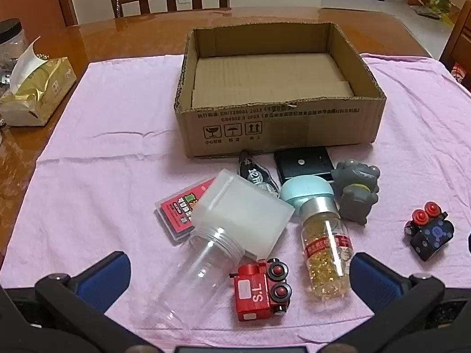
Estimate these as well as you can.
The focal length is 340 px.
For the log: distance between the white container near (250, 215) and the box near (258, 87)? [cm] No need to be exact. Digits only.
26
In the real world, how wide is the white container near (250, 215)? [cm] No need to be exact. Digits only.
5
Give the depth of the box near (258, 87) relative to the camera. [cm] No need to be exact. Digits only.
50
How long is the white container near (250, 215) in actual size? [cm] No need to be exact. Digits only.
8
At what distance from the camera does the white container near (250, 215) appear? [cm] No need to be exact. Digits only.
31
